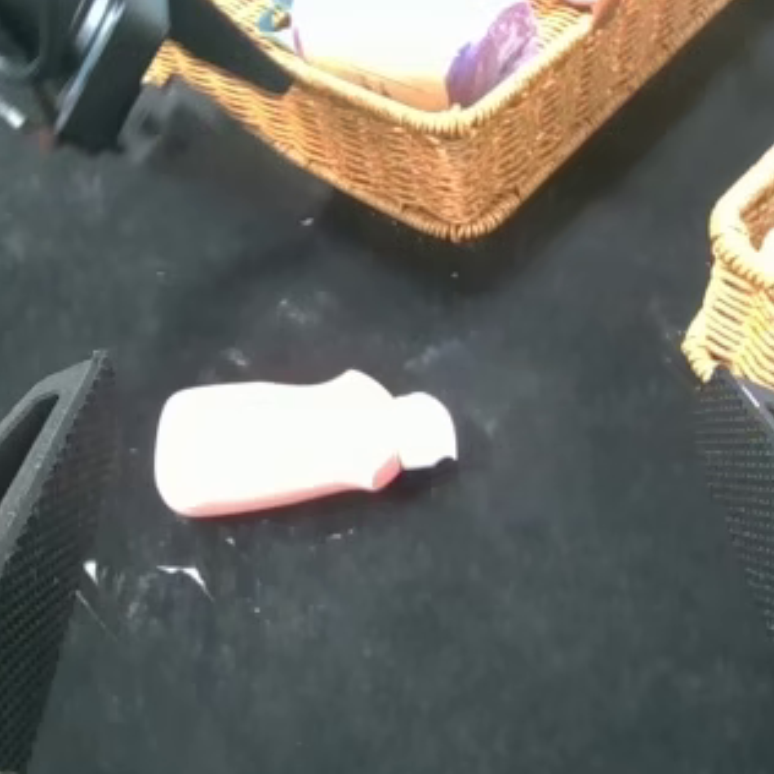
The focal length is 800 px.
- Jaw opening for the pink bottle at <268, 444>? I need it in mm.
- Approximately 46 millimeters
